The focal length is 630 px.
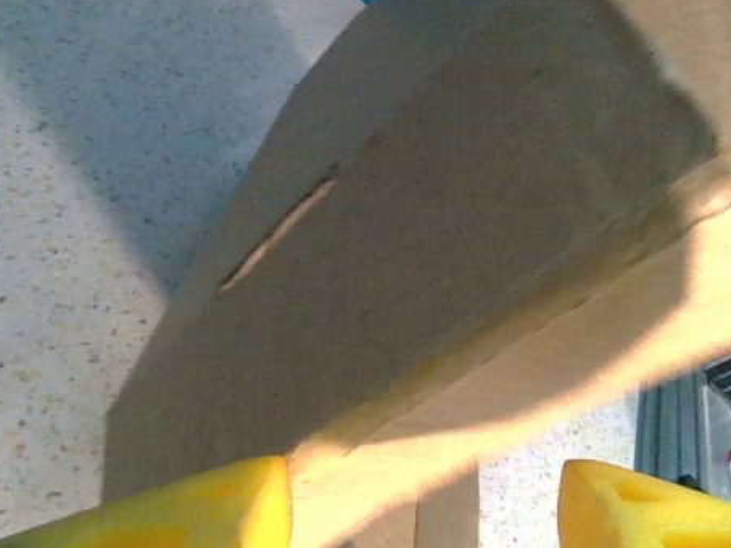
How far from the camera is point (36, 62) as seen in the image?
0.310 metres

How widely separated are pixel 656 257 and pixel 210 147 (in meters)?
0.324

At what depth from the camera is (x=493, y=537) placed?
342 mm

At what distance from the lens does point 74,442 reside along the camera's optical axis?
233 millimetres

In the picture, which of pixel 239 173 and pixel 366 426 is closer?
pixel 366 426

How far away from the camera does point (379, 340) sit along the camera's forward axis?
93 mm

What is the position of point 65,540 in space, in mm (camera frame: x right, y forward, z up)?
(-32, 70, -29)

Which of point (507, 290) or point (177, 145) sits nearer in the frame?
point (507, 290)

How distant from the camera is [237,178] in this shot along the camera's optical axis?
1.179 feet

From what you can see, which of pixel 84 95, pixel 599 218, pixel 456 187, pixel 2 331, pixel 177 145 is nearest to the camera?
pixel 599 218

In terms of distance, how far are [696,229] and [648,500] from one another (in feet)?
0.111

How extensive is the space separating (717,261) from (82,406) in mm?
230

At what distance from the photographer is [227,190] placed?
34.9cm

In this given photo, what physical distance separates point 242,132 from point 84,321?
16.7cm

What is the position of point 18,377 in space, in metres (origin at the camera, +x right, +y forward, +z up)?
(-0.123, 0.232, -0.037)

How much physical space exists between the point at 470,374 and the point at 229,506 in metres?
0.034

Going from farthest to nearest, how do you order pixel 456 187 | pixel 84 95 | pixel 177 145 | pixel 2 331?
1. pixel 177 145
2. pixel 84 95
3. pixel 2 331
4. pixel 456 187

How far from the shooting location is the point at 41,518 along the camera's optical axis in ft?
0.701

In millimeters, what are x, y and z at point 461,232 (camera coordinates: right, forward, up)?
(13, 83, 5)

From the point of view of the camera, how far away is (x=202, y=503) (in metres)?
0.078

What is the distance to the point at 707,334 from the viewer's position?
8.4 centimetres

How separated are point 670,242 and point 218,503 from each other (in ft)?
0.197

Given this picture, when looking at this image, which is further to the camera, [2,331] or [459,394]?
[2,331]
